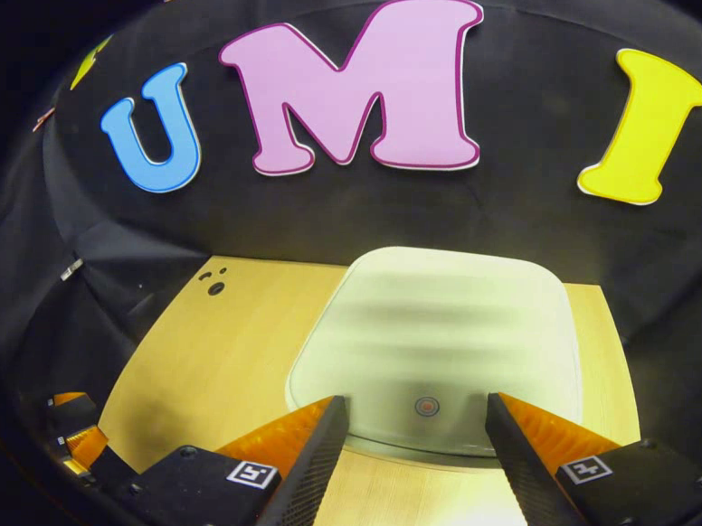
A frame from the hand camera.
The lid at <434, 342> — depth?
7 in
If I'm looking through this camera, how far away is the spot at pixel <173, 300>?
29 in
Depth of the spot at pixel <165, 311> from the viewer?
28 in
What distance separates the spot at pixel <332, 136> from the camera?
15 in
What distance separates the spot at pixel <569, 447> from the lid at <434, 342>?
5 in
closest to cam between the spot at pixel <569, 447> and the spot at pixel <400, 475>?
the spot at pixel <569, 447>
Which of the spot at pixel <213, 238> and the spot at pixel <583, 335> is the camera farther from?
the spot at pixel <213, 238>
